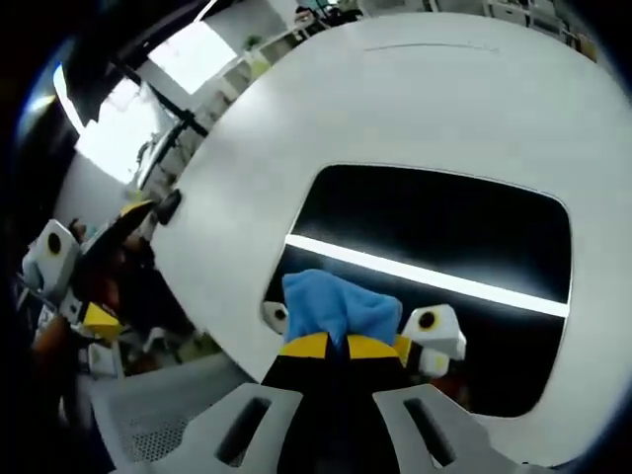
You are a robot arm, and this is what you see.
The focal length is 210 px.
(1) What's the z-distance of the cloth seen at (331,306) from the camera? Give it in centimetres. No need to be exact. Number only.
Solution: 12
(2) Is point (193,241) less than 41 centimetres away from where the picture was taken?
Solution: yes
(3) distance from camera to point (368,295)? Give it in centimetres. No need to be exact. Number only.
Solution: 12
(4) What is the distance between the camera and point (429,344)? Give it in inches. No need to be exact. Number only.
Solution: 4
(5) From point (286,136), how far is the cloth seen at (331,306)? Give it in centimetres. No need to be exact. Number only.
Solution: 25
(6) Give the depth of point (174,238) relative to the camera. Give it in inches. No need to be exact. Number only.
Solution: 14
